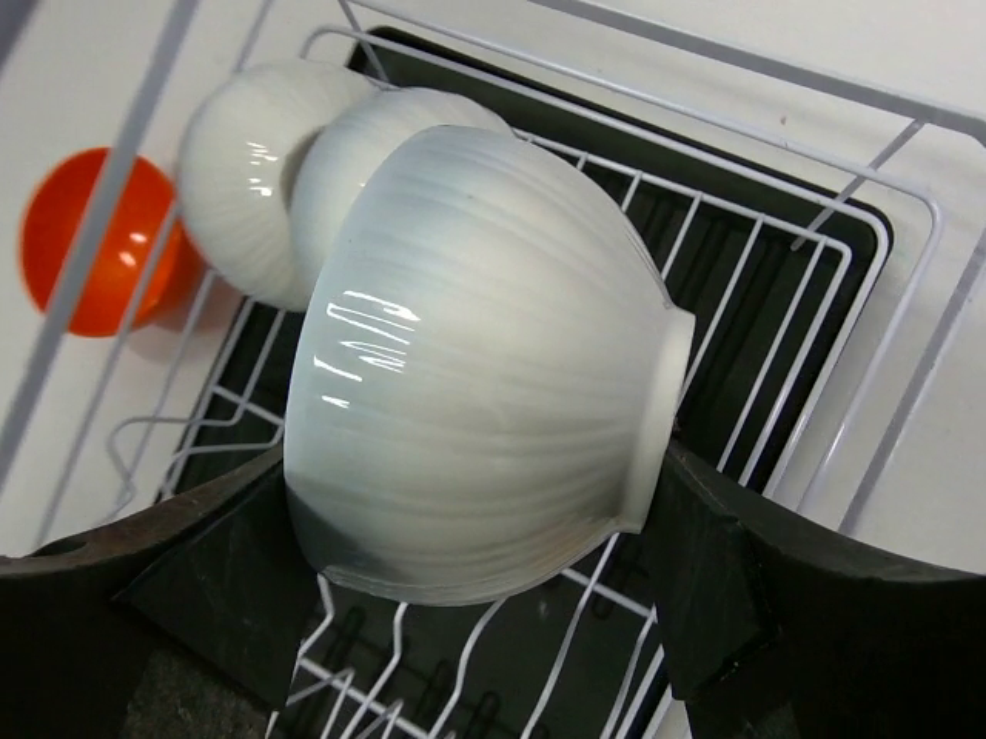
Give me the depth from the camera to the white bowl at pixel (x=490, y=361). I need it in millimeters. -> The camera is 103 millimeters from the white bowl at pixel (x=490, y=361).
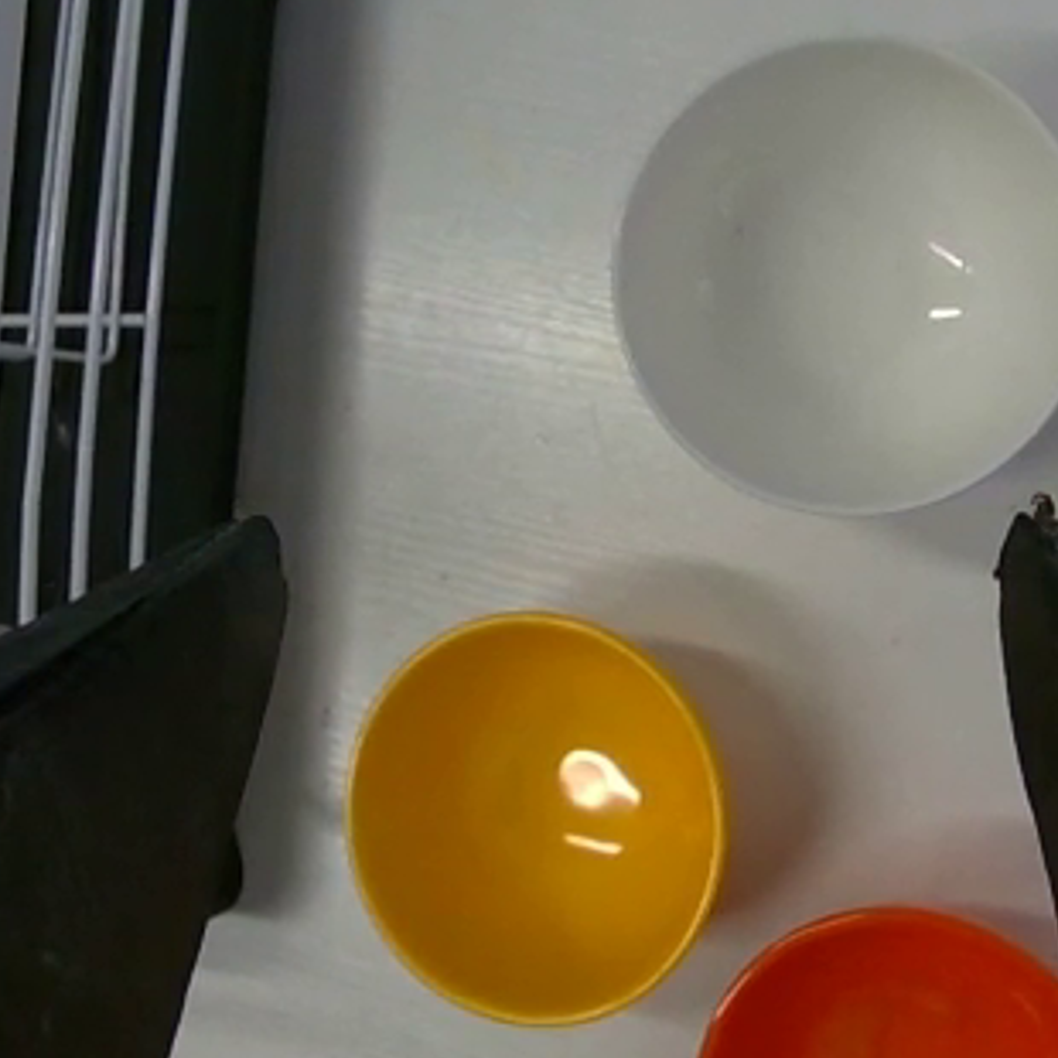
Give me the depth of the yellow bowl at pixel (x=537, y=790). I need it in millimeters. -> The camera is 406 millimeters from the yellow bowl at pixel (x=537, y=790).
